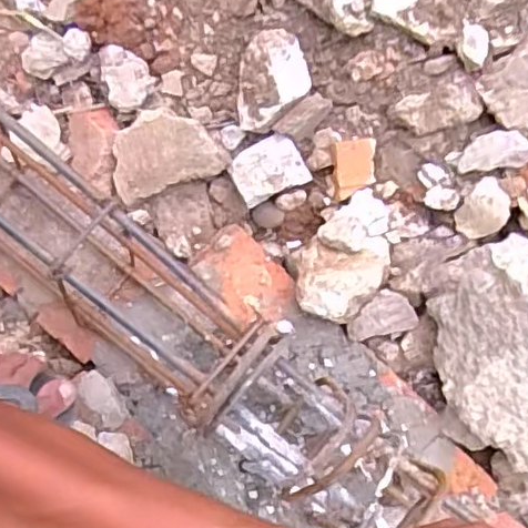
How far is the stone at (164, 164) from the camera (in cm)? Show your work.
Edges: (116, 194), (228, 152)
Real size ≈ 12.9 cm
Size in the image = √((228 − 116)² + (194 − 152)²) = 120 px
Focal length ≈ 670 px
Depth = focal length × real size / size in the image = 670 × 12.9 / 120 = 72.0 cm
